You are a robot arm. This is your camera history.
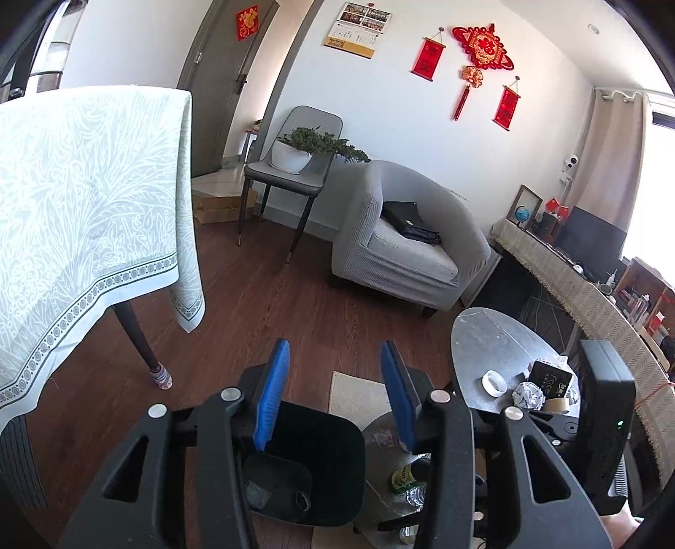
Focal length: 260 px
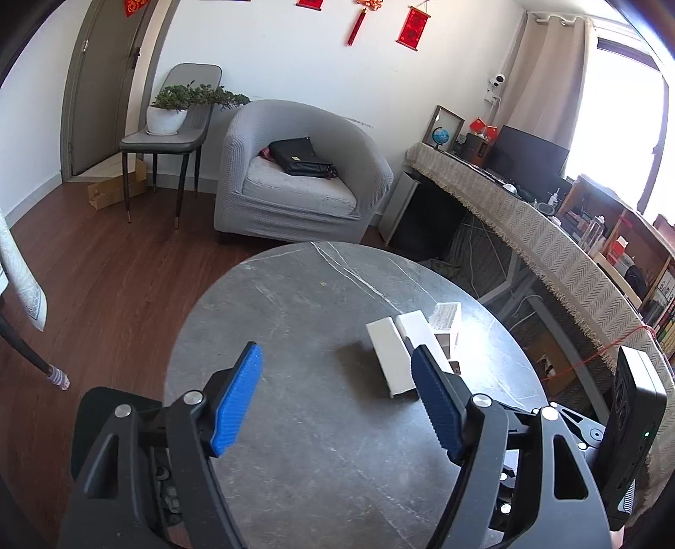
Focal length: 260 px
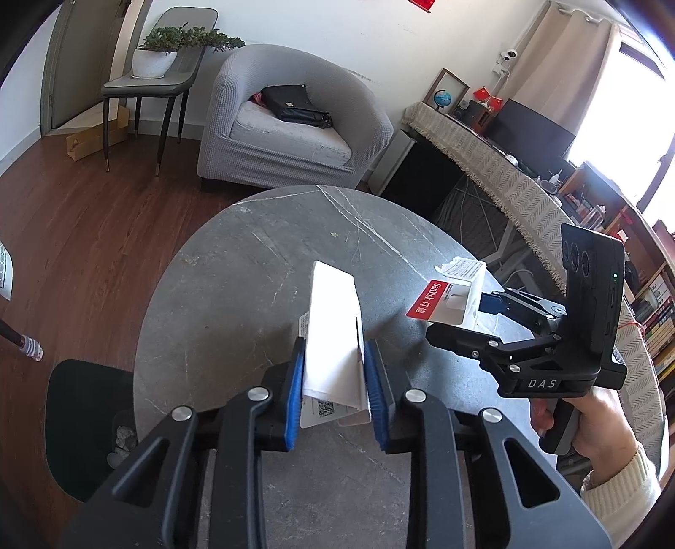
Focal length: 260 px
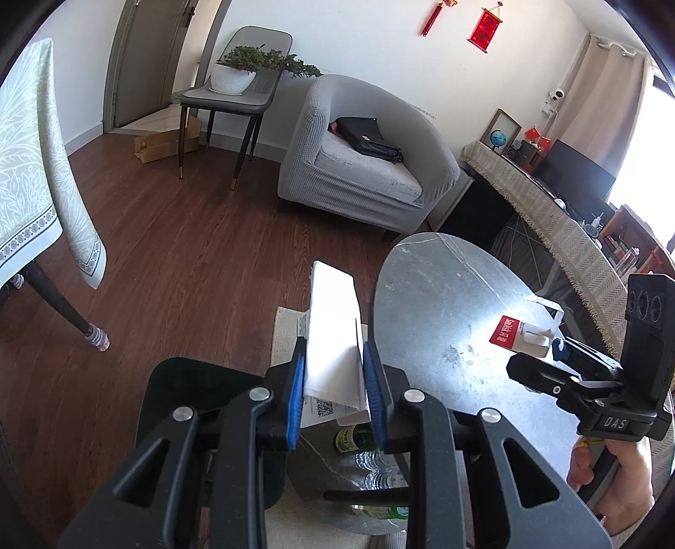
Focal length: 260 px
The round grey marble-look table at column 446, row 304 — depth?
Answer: Approximately 10.7 inches
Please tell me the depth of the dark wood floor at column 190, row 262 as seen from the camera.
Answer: Approximately 31.0 inches
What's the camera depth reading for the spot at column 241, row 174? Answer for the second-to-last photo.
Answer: Approximately 35.5 inches
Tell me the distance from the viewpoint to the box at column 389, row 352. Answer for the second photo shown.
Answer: Approximately 8.8 inches
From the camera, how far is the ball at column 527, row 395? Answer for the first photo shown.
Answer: Approximately 9.7 inches
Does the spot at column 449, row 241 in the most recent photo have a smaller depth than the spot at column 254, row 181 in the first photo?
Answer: Yep
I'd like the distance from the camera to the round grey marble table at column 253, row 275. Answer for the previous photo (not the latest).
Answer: Approximately 7.1 inches
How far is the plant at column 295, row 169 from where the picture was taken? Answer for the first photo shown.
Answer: Approximately 50.7 inches
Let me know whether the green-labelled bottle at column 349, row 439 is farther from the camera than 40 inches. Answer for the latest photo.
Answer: Nope
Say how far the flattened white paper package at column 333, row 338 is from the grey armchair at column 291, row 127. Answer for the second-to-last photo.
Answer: Approximately 39.3 inches
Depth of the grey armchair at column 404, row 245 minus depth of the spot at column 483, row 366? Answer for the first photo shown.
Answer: Approximately 32.7 inches
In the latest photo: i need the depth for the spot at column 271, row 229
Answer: Approximately 41.5 inches
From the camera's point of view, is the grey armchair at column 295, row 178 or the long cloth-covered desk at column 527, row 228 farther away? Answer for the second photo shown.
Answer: The grey armchair
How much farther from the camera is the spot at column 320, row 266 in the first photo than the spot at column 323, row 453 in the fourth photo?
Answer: 40.1 inches
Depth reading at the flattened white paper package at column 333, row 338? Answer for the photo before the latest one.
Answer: Approximately 4.3 inches
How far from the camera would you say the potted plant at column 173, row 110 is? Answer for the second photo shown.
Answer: Approximately 32.2 inches
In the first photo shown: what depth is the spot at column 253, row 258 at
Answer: Approximately 51.1 inches
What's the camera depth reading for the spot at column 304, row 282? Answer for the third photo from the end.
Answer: Approximately 12.0 inches
